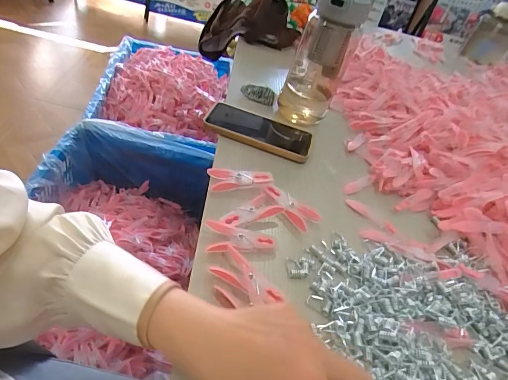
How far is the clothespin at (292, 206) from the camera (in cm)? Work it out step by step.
Opposite edges: (264, 188), (306, 229)
Actual size ≈ 7.0 cm
Apparent size = √((306 − 264)² + (229 − 188)²) = 59 px
Focal length ≈ 370 px
Depth = focal length × actual size / apparent size = 370 × 7.0 / 59 = 43.9 cm
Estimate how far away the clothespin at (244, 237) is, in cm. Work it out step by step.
Opposite edges: (206, 225), (275, 244)
Actual size ≈ 7.4 cm
Apparent size = √((275 − 206)² + (244 − 225)²) = 72 px
Depth = focal length × actual size / apparent size = 370 × 7.4 / 72 = 38.0 cm
